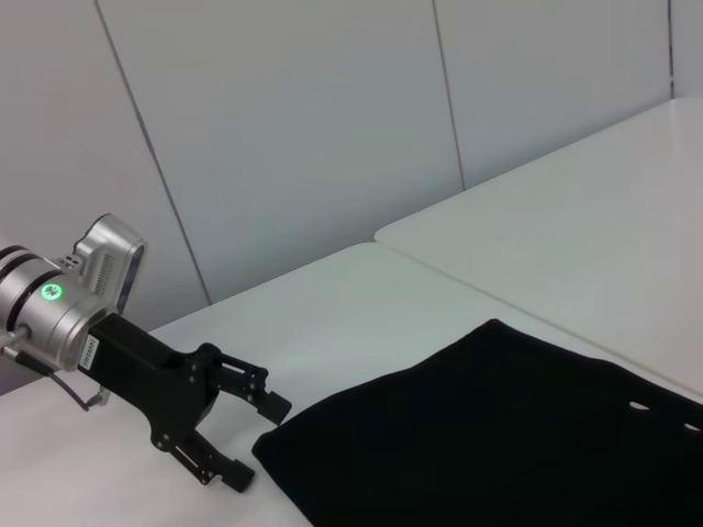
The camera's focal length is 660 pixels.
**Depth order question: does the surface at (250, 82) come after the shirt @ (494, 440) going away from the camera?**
Yes.

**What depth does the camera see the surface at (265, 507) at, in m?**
Around 0.464 m.

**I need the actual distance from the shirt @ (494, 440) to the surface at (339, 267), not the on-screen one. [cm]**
Roughly 38.2 cm in a straight line.

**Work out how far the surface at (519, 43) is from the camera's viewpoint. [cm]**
Depth: 91.7 cm.

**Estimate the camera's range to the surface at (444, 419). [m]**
Looks like 0.498 m.

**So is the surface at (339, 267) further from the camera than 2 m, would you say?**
No.

